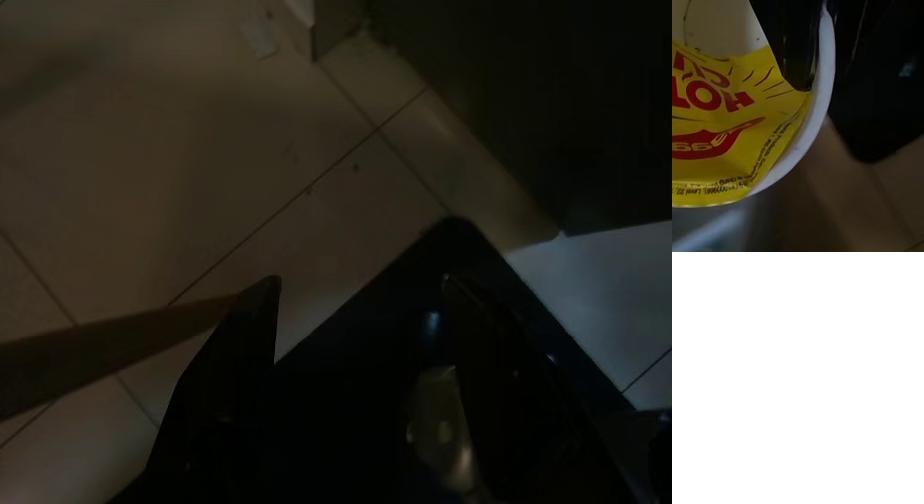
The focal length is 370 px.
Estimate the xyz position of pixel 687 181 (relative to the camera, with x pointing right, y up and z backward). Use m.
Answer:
(-0.026, -0.013, -0.087)

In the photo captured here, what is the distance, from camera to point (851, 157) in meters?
0.670

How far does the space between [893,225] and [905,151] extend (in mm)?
142

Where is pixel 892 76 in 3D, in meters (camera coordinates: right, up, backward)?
(0.163, 0.086, -0.657)

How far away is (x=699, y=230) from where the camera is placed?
351 mm

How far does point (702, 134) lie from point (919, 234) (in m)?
0.681

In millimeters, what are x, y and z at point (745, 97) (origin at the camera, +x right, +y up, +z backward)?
(-19, 10, -134)

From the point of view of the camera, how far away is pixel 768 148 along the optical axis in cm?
10.0

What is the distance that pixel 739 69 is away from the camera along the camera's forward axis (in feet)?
0.490

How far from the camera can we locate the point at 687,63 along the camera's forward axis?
0.442ft

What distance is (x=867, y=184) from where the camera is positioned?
68.0 centimetres

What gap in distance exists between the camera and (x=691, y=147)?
4.04 inches

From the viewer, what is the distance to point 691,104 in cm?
12.0

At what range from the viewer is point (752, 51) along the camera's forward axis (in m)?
0.159

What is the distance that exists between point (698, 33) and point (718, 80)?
0.135 ft

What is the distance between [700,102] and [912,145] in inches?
23.81

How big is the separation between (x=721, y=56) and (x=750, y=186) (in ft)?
0.320
